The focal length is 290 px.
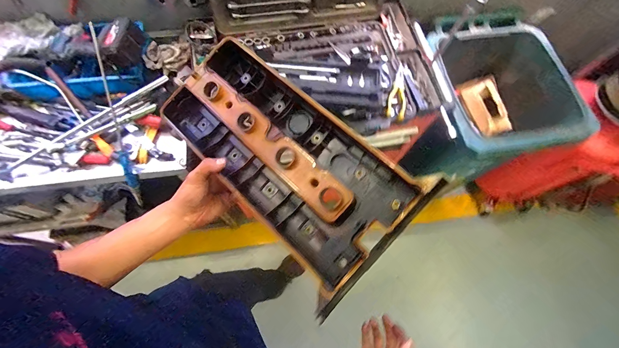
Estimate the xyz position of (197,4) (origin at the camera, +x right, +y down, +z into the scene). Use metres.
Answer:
(-0.333, -0.504, 0.847)

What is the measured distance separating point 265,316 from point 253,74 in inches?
48.55

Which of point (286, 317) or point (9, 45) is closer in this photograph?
point (9, 45)

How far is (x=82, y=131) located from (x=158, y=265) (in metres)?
1.046

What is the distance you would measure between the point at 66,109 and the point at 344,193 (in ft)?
2.927

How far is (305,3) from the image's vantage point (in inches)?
32.57

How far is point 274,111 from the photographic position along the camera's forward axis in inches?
19.84

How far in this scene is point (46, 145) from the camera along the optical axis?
758 millimetres

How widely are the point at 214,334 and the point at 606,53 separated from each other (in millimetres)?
1667

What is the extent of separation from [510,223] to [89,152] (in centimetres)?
214.9

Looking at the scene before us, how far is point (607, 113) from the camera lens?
41.14 inches

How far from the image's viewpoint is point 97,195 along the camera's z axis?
1.088 m

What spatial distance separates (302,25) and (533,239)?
177.7 cm

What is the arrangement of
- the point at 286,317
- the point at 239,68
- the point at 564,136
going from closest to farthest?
the point at 239,68 < the point at 564,136 < the point at 286,317

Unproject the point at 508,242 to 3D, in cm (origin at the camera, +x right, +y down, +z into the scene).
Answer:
(122.0, 41.8, 175.2)

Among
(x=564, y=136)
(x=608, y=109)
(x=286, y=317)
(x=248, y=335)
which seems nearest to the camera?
(x=248, y=335)

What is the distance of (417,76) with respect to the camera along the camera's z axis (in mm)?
875

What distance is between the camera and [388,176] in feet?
1.399

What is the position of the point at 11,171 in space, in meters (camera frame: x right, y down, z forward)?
(-0.769, -0.007, 0.736)

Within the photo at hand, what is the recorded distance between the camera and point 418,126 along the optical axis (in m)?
0.886

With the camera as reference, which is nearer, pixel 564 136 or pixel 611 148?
pixel 564 136

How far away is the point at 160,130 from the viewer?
0.819 m

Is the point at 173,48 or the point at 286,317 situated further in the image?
the point at 286,317
